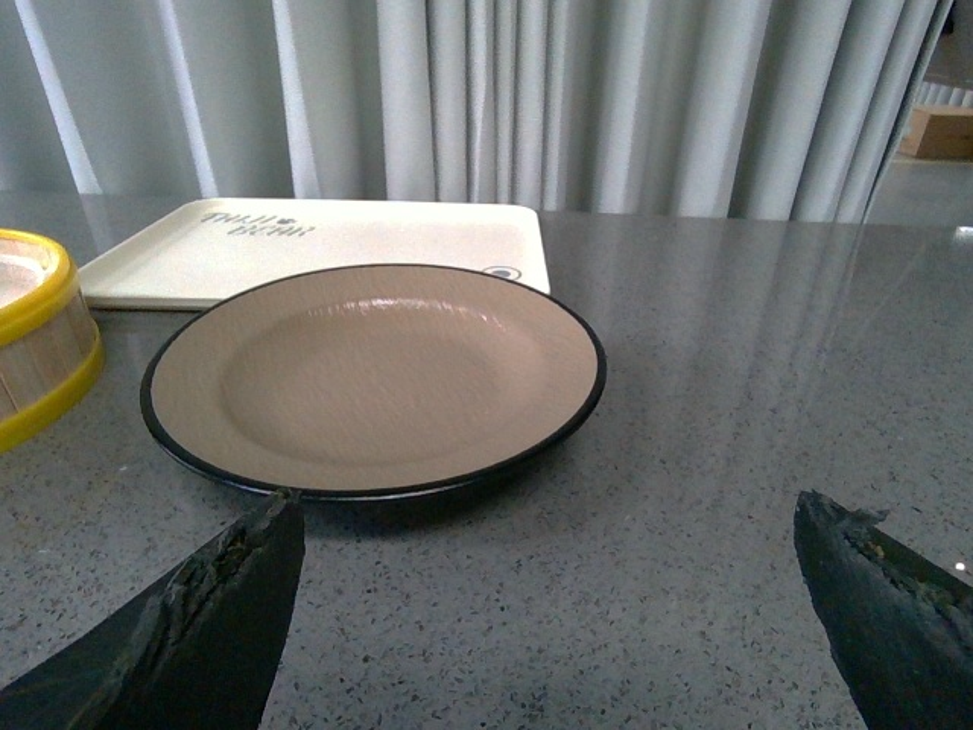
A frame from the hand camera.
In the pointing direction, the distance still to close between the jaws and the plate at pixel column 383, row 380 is 21cm.
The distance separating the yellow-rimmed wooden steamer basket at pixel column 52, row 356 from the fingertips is 33cm.
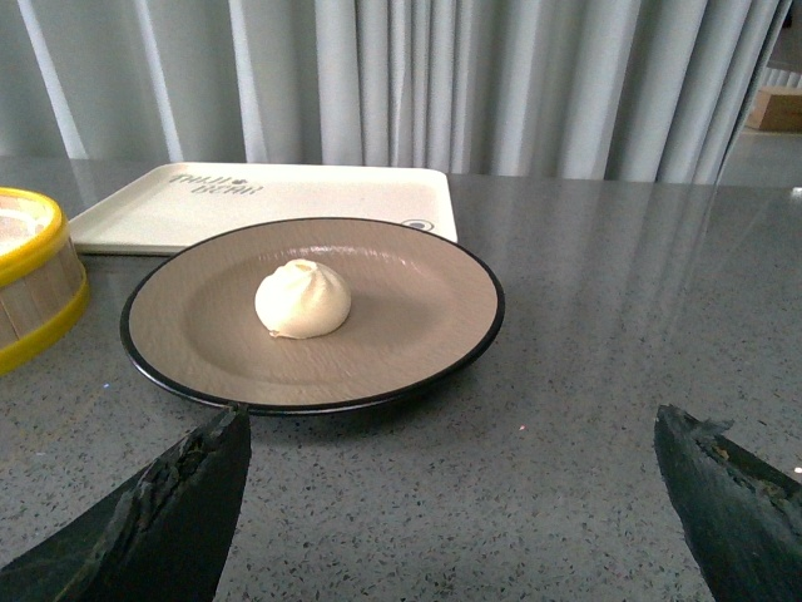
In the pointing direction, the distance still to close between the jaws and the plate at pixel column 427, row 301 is 21cm.
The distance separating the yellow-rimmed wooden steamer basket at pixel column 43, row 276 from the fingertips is 33cm.
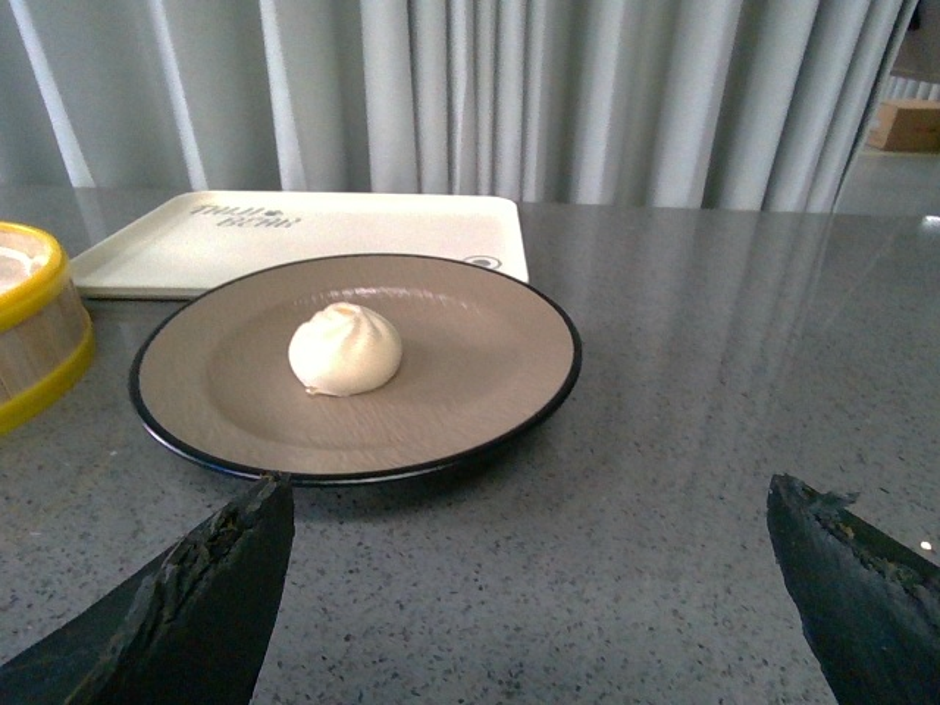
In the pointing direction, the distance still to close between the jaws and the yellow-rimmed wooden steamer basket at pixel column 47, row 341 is 21cm.
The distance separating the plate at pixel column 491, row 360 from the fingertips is 23cm.
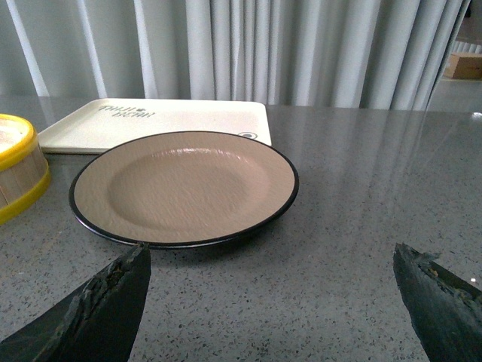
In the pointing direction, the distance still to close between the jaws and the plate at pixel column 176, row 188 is 21cm.
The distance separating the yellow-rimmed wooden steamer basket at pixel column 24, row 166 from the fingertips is 33cm.
